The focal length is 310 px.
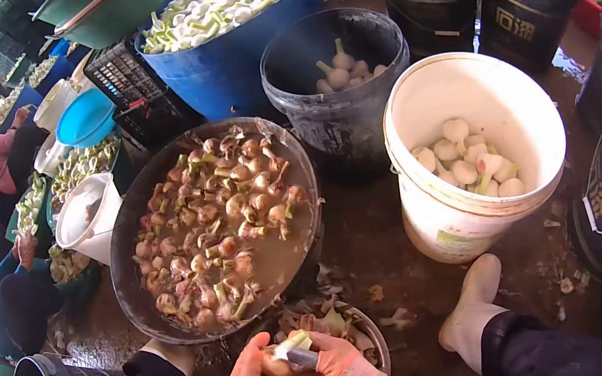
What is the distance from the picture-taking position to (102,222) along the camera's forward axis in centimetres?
75.0

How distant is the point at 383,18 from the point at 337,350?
648 millimetres

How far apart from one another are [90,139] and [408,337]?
1.416 meters

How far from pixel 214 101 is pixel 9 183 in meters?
2.018

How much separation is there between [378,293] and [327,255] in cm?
16.6

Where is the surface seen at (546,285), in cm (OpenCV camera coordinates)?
(62.0, 23.2, 54.6)

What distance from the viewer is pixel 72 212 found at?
2.825 ft

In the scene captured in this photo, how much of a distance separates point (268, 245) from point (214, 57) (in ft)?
1.600

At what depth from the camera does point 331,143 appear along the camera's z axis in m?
0.647

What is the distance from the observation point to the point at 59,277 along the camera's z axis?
94.5 centimetres

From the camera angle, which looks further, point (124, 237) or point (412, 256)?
point (124, 237)

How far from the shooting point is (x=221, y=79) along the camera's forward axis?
766 millimetres

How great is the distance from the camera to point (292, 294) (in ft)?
2.344

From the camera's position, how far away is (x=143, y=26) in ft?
2.850

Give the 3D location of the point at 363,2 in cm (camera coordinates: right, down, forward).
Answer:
(30.1, -88.2, 122.8)

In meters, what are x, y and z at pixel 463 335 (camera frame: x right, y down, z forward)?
(0.301, 0.266, 0.451)

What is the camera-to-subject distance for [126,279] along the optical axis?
712mm

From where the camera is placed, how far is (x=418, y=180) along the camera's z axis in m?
0.410

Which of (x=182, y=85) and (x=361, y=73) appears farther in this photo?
(x=182, y=85)

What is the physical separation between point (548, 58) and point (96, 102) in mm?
1929
